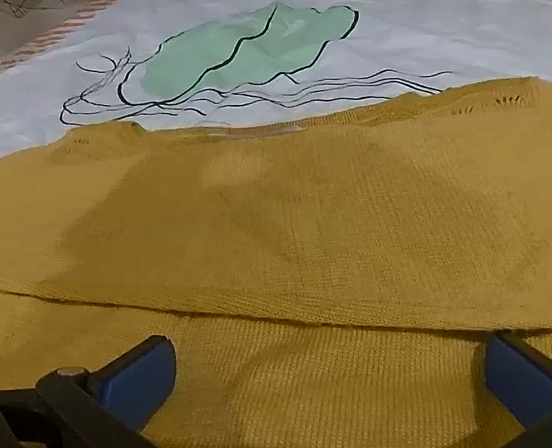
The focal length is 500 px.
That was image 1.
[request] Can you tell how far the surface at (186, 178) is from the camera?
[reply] 22.7 cm
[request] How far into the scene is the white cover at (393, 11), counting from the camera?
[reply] 44.6 cm
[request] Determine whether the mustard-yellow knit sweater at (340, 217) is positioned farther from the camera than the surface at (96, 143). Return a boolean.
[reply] False
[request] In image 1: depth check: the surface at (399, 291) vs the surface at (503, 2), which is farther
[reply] The surface at (503, 2)
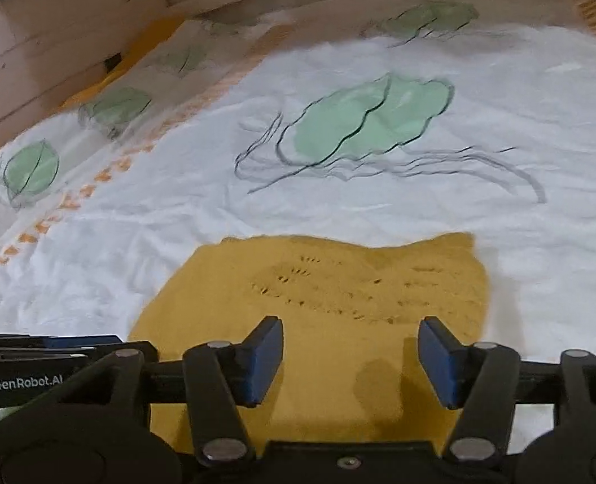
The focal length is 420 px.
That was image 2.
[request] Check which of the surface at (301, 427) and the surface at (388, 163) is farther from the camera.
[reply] The surface at (388, 163)
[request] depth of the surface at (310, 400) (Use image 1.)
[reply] 12.1 cm
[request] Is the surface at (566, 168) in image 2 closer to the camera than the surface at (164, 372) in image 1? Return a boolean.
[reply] False
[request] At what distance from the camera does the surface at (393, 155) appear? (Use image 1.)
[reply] 20.6 cm
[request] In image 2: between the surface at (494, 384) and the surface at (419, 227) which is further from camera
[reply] The surface at (419, 227)
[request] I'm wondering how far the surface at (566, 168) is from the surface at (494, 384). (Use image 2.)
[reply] 29.1 cm
